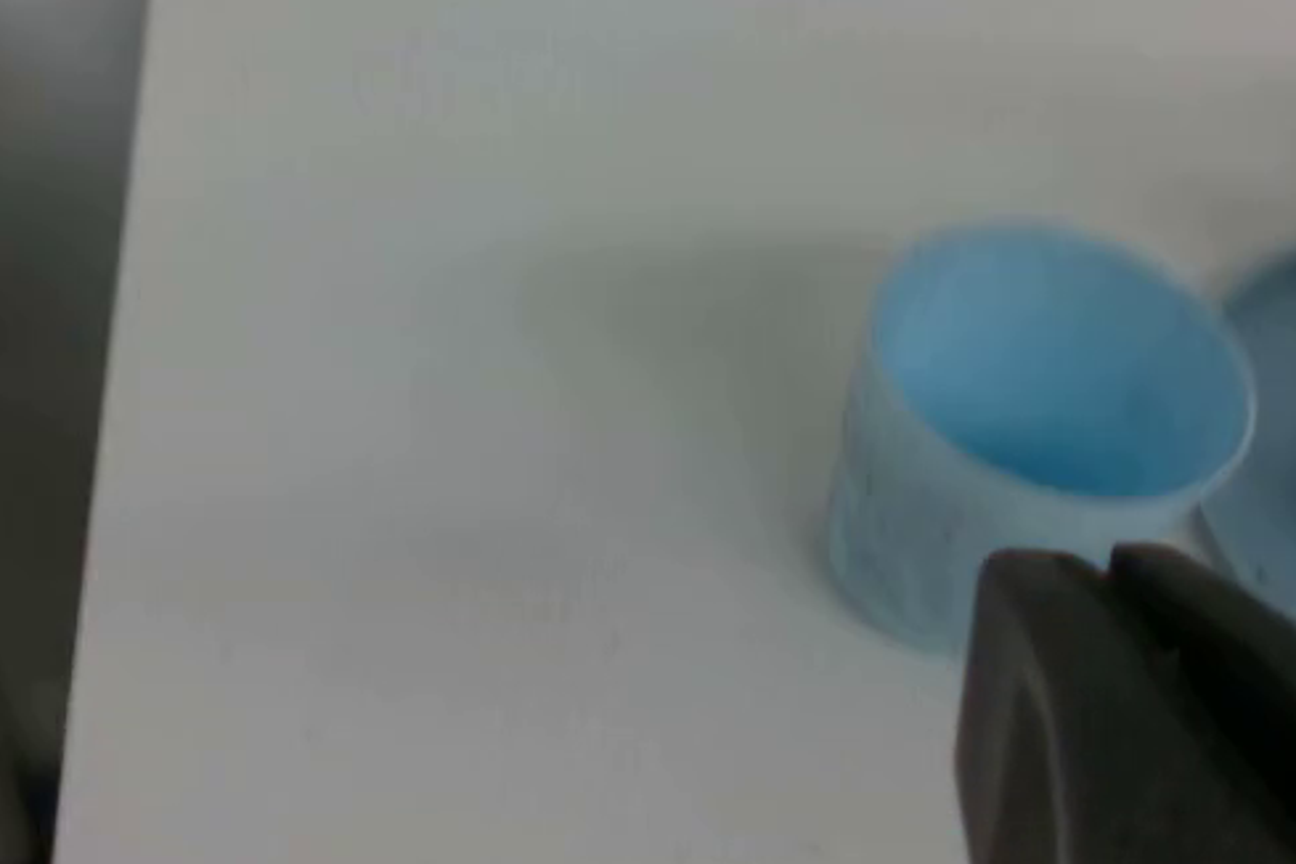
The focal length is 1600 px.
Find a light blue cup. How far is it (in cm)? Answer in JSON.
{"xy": [1037, 454], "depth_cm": 38.6}
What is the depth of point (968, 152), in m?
0.52
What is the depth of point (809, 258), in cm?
48.6
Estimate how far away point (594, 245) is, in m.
0.48
